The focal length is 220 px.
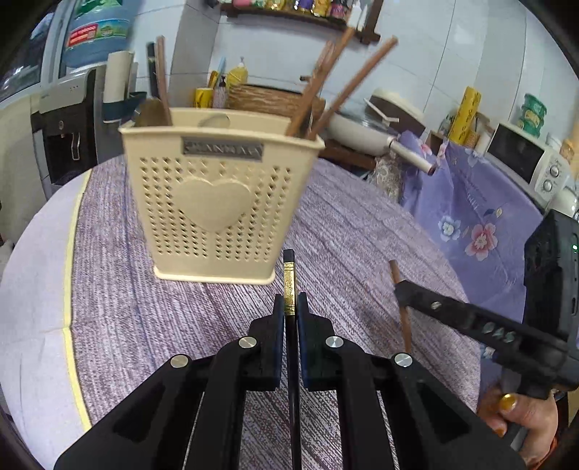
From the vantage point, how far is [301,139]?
16.4 cm

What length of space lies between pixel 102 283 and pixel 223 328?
144 millimetres

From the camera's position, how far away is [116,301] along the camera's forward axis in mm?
165

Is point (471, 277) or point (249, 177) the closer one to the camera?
point (249, 177)

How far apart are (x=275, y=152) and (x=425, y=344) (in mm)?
262

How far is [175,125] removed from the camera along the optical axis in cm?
15.8

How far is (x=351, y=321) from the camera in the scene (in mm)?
220

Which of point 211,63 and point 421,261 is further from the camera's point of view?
point 211,63

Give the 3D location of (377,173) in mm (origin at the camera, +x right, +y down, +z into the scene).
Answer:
(320, -254, 739)

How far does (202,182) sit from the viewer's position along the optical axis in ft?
0.45

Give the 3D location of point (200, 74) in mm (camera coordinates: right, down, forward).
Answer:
(-414, -778, 744)

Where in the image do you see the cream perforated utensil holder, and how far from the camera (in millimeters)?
(216,202), 150 millimeters

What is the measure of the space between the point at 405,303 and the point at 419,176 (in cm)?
68.2

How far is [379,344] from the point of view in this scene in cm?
20.4

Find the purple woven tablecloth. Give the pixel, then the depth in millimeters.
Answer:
(362, 231), 350 millimeters

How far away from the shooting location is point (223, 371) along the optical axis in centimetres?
6.3

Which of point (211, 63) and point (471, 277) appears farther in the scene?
point (211, 63)

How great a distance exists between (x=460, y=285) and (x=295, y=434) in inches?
15.11

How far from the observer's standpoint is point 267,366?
71mm
